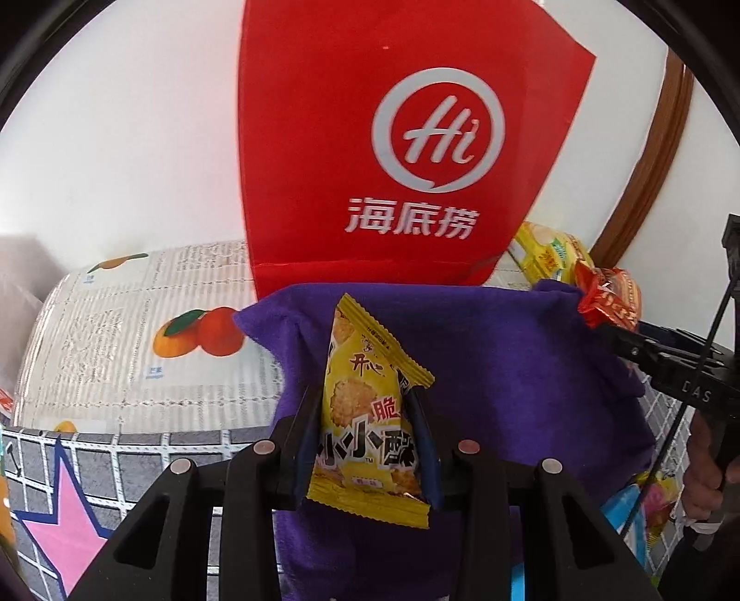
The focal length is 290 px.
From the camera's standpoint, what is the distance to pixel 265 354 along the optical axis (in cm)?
20.0

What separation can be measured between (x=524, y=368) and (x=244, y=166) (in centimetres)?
26.4

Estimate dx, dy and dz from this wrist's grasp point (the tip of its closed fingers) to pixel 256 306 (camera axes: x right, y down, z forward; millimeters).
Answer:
(-71, -45, 49)

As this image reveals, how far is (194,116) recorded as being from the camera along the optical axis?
16.6cm

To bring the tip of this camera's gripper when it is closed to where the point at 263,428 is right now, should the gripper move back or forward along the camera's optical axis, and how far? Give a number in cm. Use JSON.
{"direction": "forward", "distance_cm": 3.4}

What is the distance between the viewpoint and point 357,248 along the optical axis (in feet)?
0.644

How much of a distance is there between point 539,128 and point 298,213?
0.175 meters

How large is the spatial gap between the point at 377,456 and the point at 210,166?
0.271 meters

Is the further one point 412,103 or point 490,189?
point 490,189

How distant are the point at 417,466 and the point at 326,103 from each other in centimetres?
16.3

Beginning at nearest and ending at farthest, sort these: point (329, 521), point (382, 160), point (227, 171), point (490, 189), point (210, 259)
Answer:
1. point (329, 521)
2. point (382, 160)
3. point (490, 189)
4. point (227, 171)
5. point (210, 259)

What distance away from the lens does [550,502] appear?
4.8 cm

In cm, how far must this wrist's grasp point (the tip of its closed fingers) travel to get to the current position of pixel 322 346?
7.0

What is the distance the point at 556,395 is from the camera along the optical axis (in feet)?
0.705

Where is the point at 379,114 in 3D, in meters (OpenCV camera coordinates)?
(0.007, -0.107, 0.119)

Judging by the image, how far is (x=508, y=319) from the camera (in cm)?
24.9

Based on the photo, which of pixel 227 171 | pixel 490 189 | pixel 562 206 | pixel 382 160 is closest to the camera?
pixel 382 160

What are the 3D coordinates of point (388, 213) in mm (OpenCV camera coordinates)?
(16, -71, 177)

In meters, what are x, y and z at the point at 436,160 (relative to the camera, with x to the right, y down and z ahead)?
(0.043, -0.096, 0.147)

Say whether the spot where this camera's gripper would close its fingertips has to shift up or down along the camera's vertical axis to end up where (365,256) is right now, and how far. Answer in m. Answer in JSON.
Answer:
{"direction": "up", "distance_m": 0.082}

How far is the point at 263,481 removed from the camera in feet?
0.212

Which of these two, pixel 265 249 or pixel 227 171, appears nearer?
pixel 265 249

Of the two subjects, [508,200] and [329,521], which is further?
[508,200]

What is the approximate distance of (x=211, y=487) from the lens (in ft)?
0.203

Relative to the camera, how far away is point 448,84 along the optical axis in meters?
0.106

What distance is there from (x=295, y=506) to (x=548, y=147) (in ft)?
0.817
